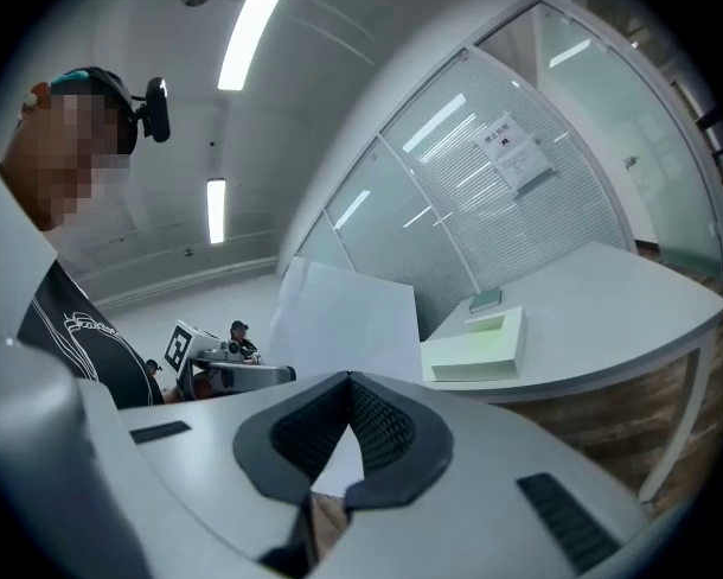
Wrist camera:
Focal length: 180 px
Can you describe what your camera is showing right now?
A fisheye view past a gripper's dark jaws shows an office-like room with a white table, glass partitions, ceiling lights and a person in a cap on the left.

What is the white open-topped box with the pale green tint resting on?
The white table

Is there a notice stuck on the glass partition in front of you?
Yes, a white paper notice is stuck on the glass.

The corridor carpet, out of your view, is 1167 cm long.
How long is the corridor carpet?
The corridor carpet is 1167 cm long.

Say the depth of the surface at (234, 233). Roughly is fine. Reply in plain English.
From the look of it, the surface at (234, 233) is 3.4 meters from the camera.

